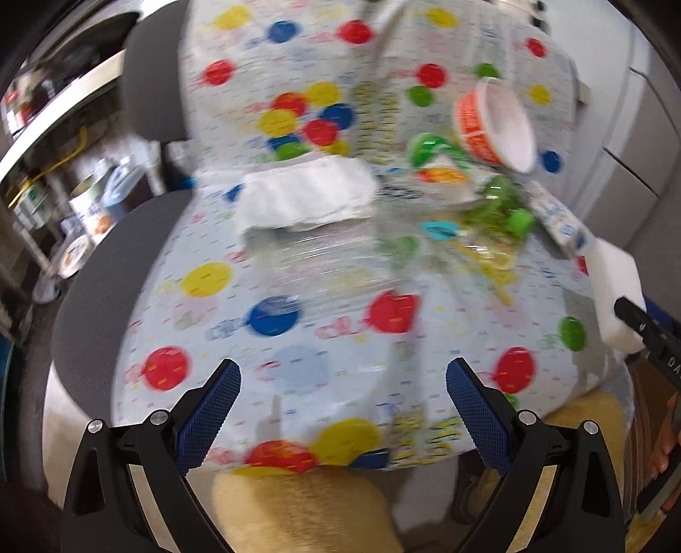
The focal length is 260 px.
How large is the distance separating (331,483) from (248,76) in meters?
0.452

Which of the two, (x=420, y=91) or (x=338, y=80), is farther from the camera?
(x=420, y=91)

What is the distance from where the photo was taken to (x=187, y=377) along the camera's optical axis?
0.549 ft

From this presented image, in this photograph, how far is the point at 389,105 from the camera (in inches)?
11.85

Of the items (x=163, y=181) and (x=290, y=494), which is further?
(x=163, y=181)

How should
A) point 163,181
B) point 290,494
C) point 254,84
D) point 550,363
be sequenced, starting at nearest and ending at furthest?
point 290,494, point 550,363, point 254,84, point 163,181

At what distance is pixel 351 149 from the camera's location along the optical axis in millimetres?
346

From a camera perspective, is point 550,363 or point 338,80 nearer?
point 550,363

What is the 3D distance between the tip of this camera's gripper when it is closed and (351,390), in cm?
4.6

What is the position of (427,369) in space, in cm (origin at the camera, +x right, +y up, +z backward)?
(6.5, -6.1, -18.6)

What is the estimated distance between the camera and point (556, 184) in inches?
14.27

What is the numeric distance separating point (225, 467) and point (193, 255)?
208 millimetres

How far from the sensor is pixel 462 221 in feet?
0.785

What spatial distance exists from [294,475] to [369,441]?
6.2 centimetres

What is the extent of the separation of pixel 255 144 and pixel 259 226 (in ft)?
0.620

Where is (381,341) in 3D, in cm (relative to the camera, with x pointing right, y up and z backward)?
(2.8, -3.6, -18.1)

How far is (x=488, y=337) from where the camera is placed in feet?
0.618

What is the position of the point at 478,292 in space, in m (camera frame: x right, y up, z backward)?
(0.123, -0.003, -0.215)

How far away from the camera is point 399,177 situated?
0.829 ft

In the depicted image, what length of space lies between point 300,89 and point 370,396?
35.4 cm

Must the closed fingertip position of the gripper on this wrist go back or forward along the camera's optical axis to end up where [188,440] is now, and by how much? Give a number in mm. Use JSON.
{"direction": "back", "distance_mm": 70}

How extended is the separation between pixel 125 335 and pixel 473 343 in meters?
0.308

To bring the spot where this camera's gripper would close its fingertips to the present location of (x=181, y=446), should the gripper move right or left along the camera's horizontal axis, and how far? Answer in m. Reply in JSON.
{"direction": "left", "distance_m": 0.048}

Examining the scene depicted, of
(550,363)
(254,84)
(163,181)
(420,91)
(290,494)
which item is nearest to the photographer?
(290,494)

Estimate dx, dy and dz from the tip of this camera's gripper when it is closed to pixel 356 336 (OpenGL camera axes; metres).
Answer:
(0.010, 0.001, -0.055)

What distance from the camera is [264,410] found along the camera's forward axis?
0.515 ft

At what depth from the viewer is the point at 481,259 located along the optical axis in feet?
0.791
